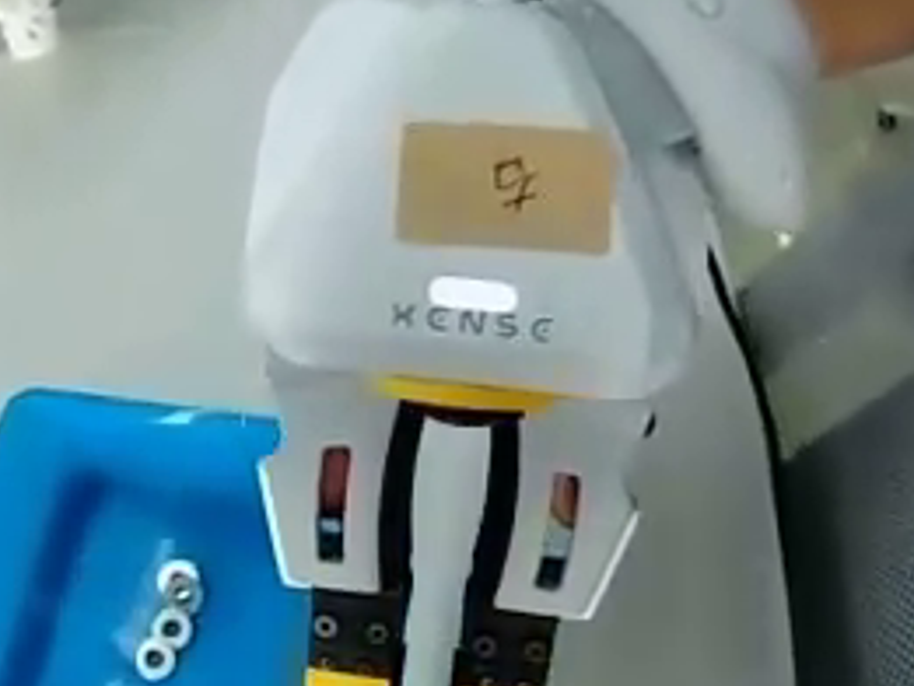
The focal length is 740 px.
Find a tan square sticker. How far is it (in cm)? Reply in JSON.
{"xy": [478, 187], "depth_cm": 8.3}
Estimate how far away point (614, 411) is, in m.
0.152
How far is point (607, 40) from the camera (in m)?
0.086
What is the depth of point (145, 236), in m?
0.373
